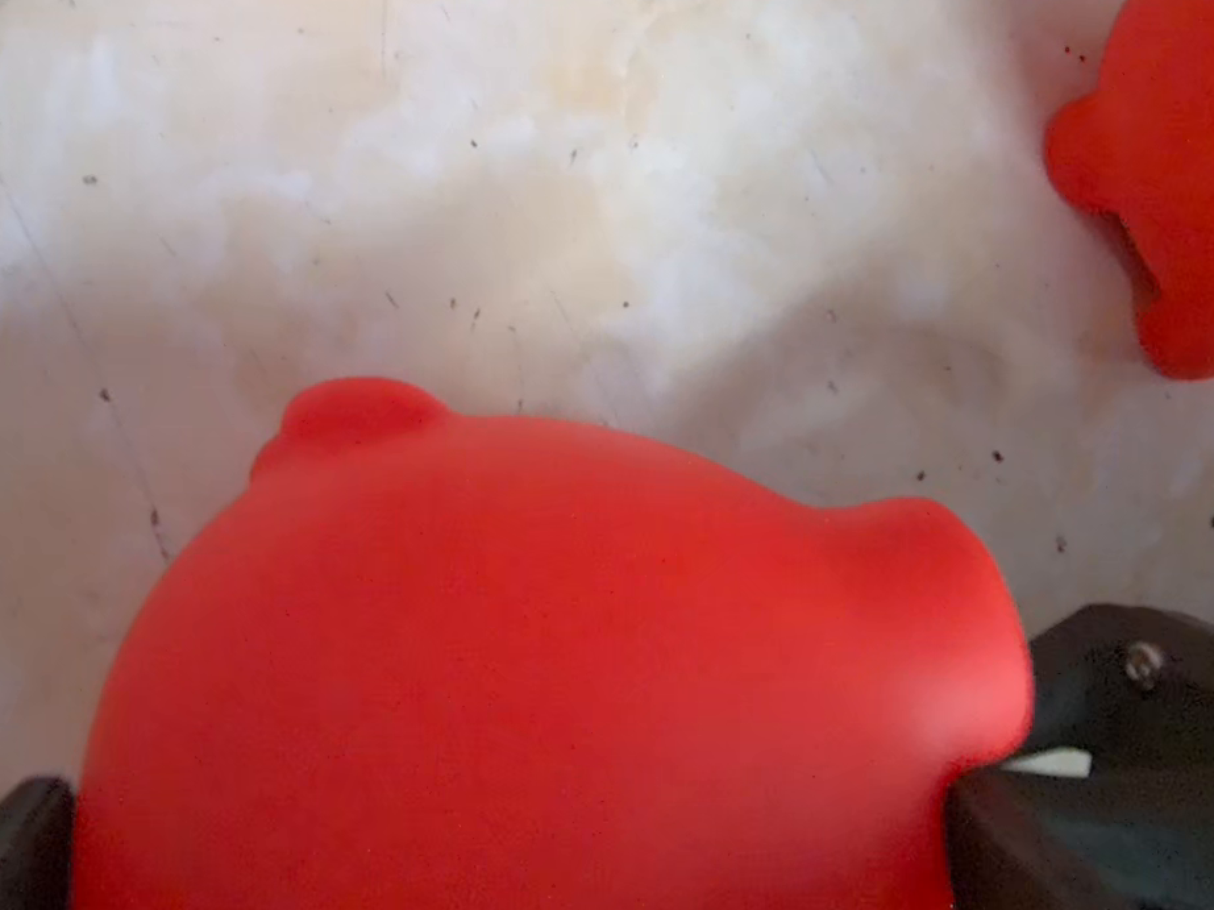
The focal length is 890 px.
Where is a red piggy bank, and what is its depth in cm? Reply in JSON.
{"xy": [544, 714], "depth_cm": 7.8}
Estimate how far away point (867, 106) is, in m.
0.214
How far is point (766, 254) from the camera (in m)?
0.199
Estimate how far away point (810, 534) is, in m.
0.099
